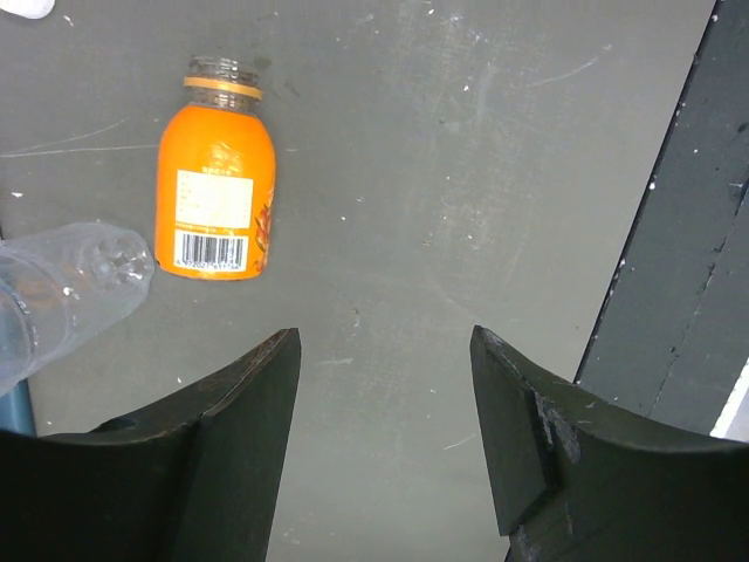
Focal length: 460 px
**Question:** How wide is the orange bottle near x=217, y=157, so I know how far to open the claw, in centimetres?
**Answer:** 5.8 centimetres

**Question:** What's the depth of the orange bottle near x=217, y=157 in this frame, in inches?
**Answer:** 9.0 inches

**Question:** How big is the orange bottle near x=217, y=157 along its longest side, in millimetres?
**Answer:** 121 millimetres

